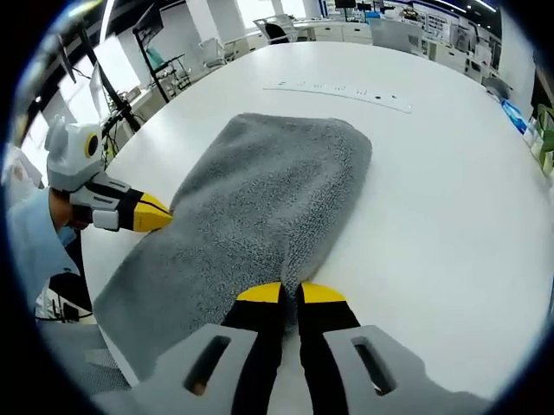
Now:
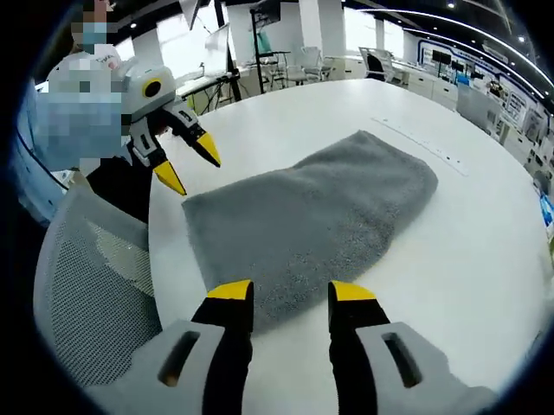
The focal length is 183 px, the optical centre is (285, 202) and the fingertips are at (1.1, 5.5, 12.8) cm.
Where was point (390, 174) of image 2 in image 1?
[294, 160]
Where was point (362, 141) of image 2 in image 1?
[238, 132]
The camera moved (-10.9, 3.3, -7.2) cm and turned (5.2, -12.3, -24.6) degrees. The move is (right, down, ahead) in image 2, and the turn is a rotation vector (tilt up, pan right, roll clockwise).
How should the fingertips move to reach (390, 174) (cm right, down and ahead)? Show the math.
In image 1: (294, 160)
Lens distortion: too large to triangulate
Estimated depth ≈ 24.3 cm
Right of the camera ≈ 16.0 cm
Down from the camera ≈ -4.3 cm
From the fingertips = (right, down, depth) − fingertips = (16.0, -4.3, 24.3) − (1.1, 5.5, 12.8) = (14.9, -9.8, 11.5) cm
Between the fingers? no
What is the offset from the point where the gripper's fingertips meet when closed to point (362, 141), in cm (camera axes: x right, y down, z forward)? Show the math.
In image 1: (238, 132)
Lens distortion: too large to triangulate
Estimated depth ≈ 29.7 cm
Right of the camera ≈ 13.8 cm
Down from the camera ≈ -11.0 cm
From the fingertips = (right, down, depth) − fingertips = (13.8, -11.0, 29.7) − (1.1, 5.5, 12.8) = (12.7, -16.5, 16.9) cm
Between the fingers? no
